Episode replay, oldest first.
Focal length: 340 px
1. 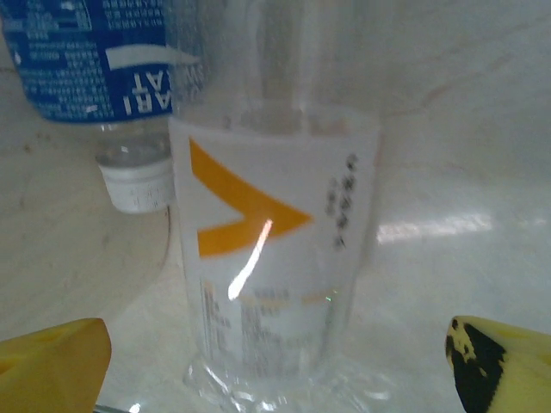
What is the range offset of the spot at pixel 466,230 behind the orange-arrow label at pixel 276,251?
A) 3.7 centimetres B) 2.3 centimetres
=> A
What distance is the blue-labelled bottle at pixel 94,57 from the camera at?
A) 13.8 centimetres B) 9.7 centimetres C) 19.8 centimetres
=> B
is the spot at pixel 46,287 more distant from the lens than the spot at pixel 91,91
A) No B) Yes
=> B
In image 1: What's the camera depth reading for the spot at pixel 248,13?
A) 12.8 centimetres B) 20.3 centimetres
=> A
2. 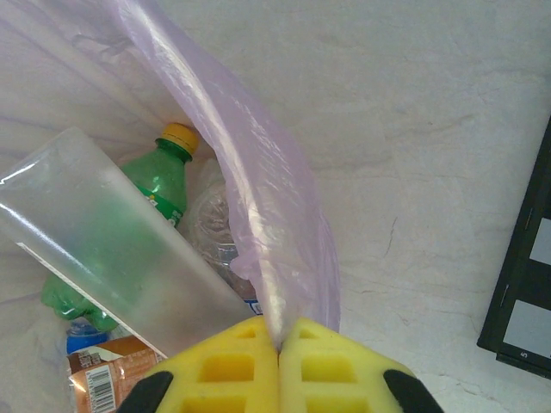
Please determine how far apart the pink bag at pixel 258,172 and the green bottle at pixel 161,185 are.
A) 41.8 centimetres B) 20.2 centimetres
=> B
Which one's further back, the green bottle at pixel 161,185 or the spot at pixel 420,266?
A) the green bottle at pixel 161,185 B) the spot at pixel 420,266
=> B
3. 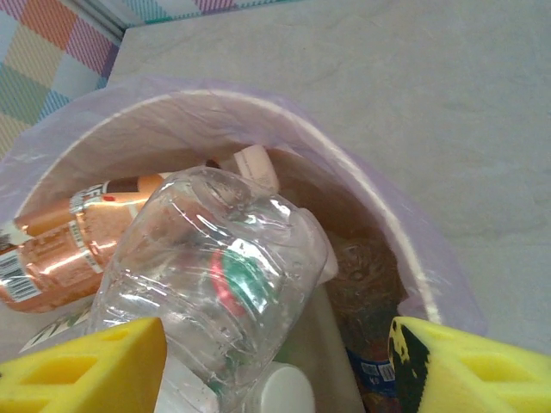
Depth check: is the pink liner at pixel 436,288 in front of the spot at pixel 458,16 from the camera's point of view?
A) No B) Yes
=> B
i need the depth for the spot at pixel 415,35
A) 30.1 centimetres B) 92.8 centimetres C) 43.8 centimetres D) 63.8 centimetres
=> C
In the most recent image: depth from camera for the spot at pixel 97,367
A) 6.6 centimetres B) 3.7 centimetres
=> A
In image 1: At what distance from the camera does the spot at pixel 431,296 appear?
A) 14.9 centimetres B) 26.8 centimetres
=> A
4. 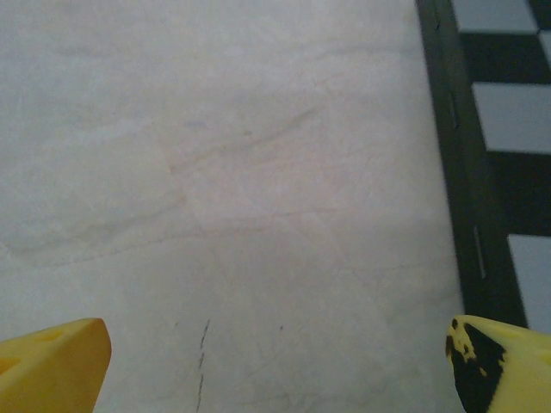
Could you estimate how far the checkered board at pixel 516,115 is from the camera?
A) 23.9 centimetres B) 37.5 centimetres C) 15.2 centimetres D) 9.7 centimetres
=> C
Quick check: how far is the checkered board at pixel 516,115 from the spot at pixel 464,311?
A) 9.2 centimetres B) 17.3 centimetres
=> A
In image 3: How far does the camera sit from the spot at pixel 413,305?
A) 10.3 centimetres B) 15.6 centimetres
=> A
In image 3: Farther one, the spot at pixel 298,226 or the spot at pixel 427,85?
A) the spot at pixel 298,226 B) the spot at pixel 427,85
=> B
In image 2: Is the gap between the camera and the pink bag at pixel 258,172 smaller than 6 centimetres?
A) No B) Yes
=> A
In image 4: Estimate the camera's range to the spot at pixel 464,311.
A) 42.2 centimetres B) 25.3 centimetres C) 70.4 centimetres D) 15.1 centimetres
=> D
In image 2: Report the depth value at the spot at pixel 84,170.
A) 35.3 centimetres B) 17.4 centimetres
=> B
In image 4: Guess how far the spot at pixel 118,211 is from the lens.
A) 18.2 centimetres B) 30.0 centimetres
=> A
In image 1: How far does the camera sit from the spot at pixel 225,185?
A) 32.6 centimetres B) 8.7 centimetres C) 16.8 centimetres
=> B
